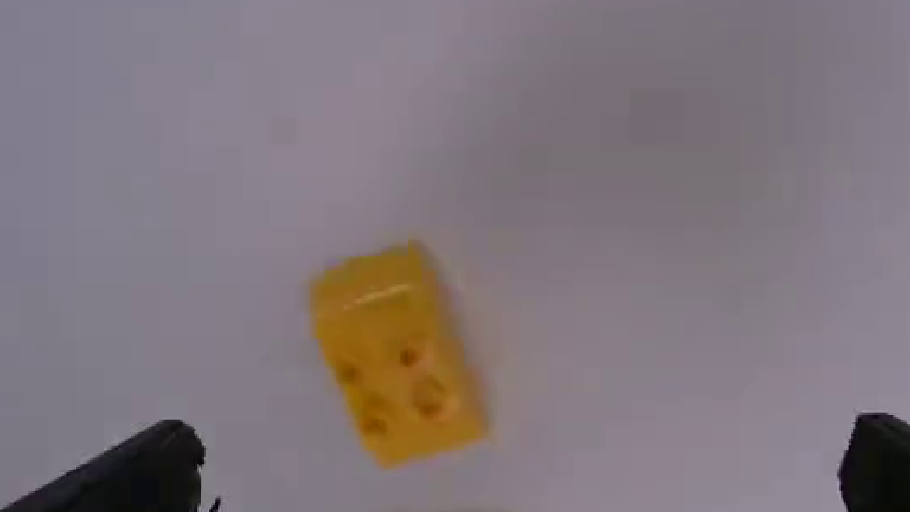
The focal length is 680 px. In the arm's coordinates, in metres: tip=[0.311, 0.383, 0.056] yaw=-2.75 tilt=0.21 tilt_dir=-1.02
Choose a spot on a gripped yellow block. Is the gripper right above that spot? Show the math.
Gripped yellow block: pixel (386, 338)
Going straight down, the gripper lands at: (538, 258)
Error right in the image: about -0.039 m
Error up in the image: about -0.015 m
Image right, in the arm's axes = (cos(yaw), sin(yaw)) = (cos(-2.75), sin(-2.75)) = (-0.924, -0.382)
Image up, in the arm's axes = (-sin(yaw), cos(yaw)) = (0.382, -0.924)
Move = error right * image right + error up * image up = -0.039 * (-0.924, -0.382) + (-0.015) * (0.382, -0.924) = (0.030, 0.029) m
Target = tip + move = (0.311, 0.383) + (0.030, 0.029) = (0.341, 0.412) m
Distance to move = sqrt(0.030^2 + 0.029^2) = 0.042 m
Lined up (within 0.02 m)? 0.042 >= 0.02, so no
